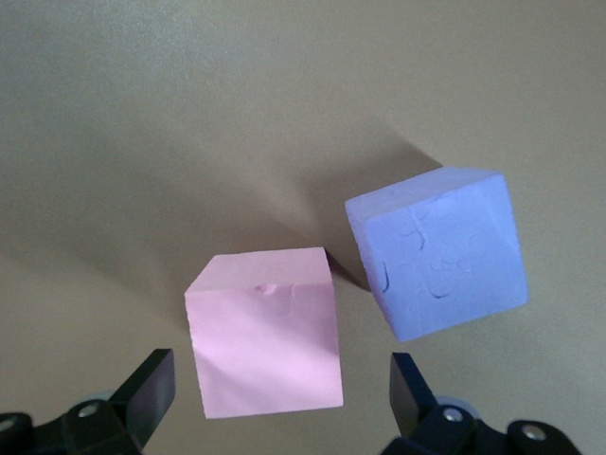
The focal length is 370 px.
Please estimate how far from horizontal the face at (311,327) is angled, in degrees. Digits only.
2
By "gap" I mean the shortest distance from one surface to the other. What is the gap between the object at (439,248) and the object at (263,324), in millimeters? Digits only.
15
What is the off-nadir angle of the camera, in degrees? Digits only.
11
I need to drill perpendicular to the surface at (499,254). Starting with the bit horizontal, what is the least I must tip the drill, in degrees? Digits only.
88
